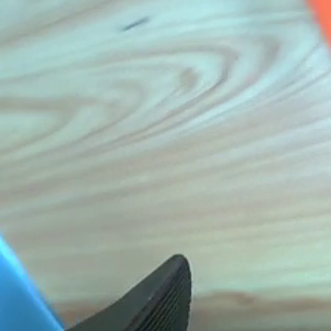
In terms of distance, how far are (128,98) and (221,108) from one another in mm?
38

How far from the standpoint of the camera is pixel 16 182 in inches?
11.43

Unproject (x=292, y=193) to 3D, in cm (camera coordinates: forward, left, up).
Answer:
(23.5, -5.1, -1.1)

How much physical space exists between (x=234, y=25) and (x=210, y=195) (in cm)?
7.7

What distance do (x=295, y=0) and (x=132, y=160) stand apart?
0.100 m

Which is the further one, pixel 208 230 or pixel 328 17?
pixel 208 230

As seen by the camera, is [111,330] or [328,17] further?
[328,17]

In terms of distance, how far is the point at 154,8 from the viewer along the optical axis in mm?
213

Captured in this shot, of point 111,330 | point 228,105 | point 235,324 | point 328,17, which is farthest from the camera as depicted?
point 235,324

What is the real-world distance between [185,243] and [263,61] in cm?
10.0

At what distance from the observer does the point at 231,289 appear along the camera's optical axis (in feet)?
0.917

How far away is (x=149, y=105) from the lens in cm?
23.7

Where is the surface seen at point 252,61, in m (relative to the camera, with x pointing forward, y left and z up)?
(0.209, -0.031, 0.037)

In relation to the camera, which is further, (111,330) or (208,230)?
(208,230)

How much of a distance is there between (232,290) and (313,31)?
0.136 m

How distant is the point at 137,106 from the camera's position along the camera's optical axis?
24.0 cm

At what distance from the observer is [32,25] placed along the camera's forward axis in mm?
237

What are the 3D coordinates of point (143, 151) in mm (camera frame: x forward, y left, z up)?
(252, 8, 6)

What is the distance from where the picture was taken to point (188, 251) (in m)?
0.275

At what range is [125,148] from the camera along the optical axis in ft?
0.834

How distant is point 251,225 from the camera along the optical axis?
0.252 m

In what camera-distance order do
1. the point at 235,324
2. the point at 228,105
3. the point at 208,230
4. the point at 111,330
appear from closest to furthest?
the point at 111,330 < the point at 228,105 < the point at 208,230 < the point at 235,324
